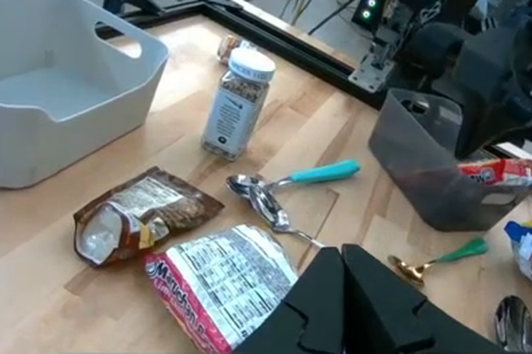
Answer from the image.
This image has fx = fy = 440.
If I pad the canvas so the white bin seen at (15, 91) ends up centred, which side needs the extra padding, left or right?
left
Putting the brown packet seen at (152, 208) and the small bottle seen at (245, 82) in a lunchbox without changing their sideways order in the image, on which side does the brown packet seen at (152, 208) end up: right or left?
left
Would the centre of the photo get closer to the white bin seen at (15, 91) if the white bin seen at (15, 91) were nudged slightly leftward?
no
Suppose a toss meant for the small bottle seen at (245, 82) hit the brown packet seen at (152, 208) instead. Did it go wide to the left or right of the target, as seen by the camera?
left
